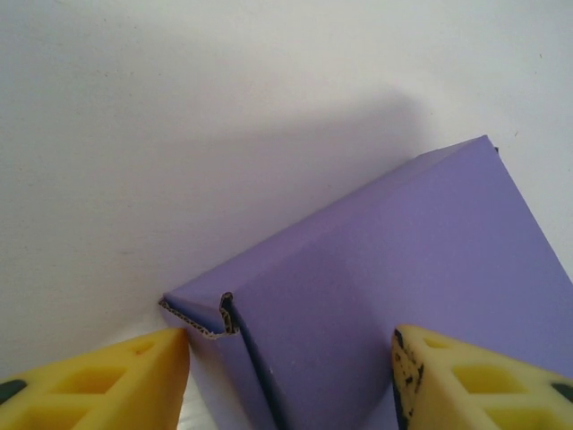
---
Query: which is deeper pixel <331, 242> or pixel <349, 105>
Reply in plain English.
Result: Between pixel <349, 105> and pixel <331, 242>, the one that lies farther from the camera is pixel <349, 105>.
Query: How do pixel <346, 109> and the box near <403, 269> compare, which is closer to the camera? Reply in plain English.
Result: Between the box near <403, 269> and pixel <346, 109>, the nearer to the camera turns out to be the box near <403, 269>.
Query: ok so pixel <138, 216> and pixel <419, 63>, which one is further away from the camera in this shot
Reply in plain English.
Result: Checking pixel <138, 216> against pixel <419, 63>, the farther from the camera turns out to be pixel <419, 63>.
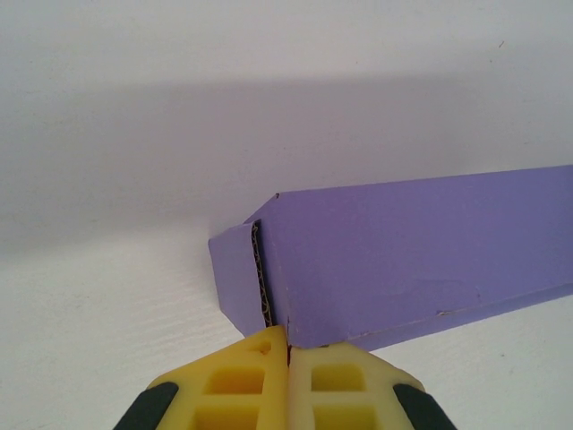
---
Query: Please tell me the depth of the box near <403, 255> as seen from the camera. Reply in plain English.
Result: The image puts the box near <403, 255> at a depth of 93 mm.
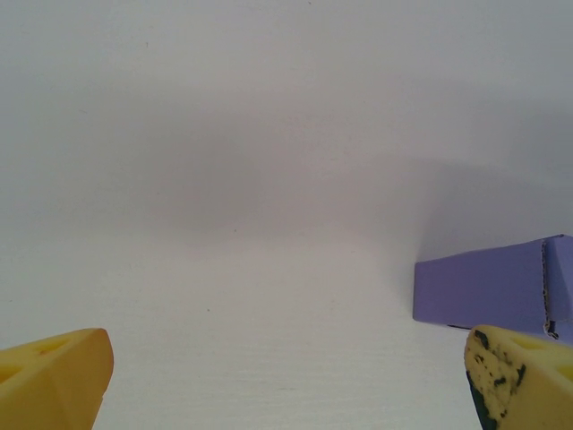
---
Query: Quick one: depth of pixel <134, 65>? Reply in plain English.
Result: From the viewpoint of this photo, pixel <134, 65> is 239 mm away.
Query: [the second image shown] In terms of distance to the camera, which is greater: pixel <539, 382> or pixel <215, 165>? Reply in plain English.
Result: Of pixel <539, 382> and pixel <215, 165>, the camera is farther from pixel <539, 382>.
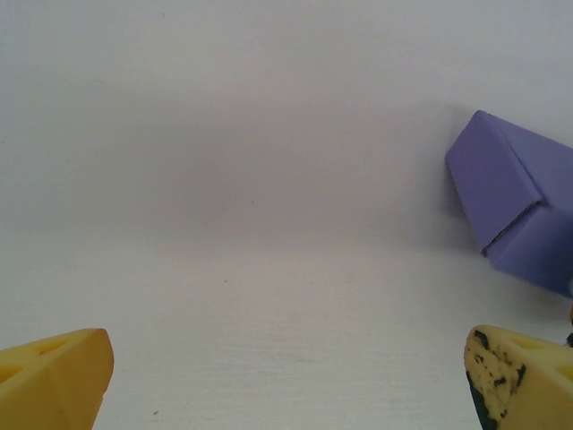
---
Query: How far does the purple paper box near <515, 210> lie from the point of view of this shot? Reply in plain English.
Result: The purple paper box near <515, 210> appears at a camera distance of 179 mm.
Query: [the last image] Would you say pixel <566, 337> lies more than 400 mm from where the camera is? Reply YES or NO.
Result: NO
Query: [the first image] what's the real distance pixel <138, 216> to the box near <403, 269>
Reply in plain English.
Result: The straight-line distance between pixel <138, 216> and the box near <403, 269> is 80 mm.
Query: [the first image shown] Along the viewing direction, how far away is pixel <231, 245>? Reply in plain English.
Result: The camera is separated from pixel <231, 245> by 122 mm.
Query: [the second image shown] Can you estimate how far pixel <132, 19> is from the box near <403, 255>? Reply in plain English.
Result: Between the box near <403, 255> and pixel <132, 19>, the distance is 178 mm.
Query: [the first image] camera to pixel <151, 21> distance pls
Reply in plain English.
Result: The depth of pixel <151, 21> is 104 mm.
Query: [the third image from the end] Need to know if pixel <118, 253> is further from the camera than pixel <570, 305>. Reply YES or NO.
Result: NO
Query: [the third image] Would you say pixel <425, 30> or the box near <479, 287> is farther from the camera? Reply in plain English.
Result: Of pixel <425, 30> and the box near <479, 287>, the camera is farther from pixel <425, 30>.
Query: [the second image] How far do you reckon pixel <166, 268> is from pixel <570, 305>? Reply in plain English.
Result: The segment joining pixel <166, 268> and pixel <570, 305> has a length of 295 mm.
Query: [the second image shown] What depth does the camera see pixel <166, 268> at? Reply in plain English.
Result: Pixel <166, 268> is at a depth of 177 mm.
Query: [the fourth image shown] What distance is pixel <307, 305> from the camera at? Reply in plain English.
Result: The distance from the camera to pixel <307, 305> is 217 mm.
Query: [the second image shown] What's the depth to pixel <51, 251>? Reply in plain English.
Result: The z-distance from the camera to pixel <51, 251> is 162 mm.
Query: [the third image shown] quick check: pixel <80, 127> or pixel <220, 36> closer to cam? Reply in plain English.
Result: In the depth comparison of pixel <80, 127> and pixel <220, 36>, the closer one is pixel <80, 127>.
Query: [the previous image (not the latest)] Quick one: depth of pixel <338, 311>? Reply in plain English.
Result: The depth of pixel <338, 311> is 228 mm.
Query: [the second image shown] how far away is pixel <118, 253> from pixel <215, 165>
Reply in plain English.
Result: The real-world distance between pixel <215, 165> and pixel <118, 253> is approximately 66 mm.
